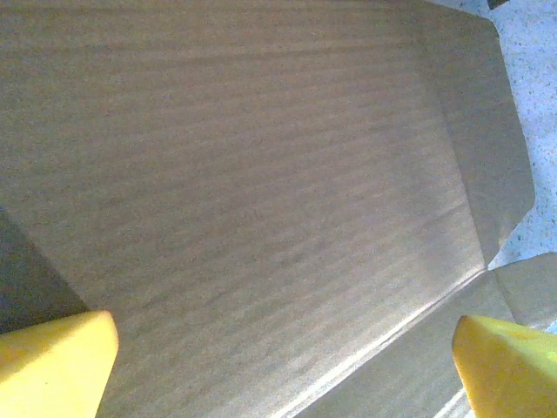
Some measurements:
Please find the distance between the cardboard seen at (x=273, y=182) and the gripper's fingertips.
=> Approx. 5.7 cm.
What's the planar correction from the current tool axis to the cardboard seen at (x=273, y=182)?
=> 0.4 cm to the left and 2.3 cm up.
